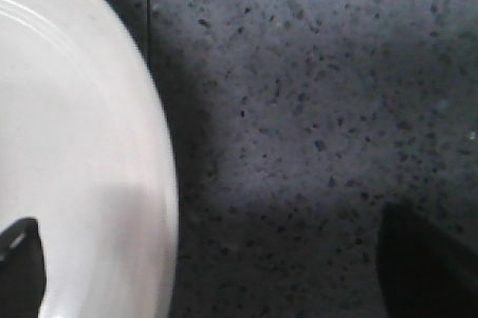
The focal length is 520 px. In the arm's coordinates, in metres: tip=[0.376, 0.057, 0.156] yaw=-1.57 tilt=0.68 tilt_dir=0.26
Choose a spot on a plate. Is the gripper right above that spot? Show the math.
Plate: at (12, 80)
Going straight down, the gripper lands at: (246, 254)
Gap right in the picture ~ -0.074 m
Gap up in the picture ~ 0.058 m
Picture right, in the arm's axes = (cos(yaw), sin(yaw)) = (cos(-1.57), sin(-1.57)) = (0.001, -1.000)
Picture up, in the arm's axes = (-sin(yaw), cos(yaw)) = (1.000, 0.001)
Move = gap right * picture right + gap up * picture up = -0.074 * (0.001, -1.000) + 0.058 * (1.000, 0.001) = (0.058, 0.074) m
New position = tip + move = (0.376, 0.057) + (0.058, 0.074) = (0.434, 0.131) m
Distance to move = sqrt(0.058**2 + 0.074**2) = 0.094 m
Lined up (within 0.02 m)? 0.094 >= 0.02, so no
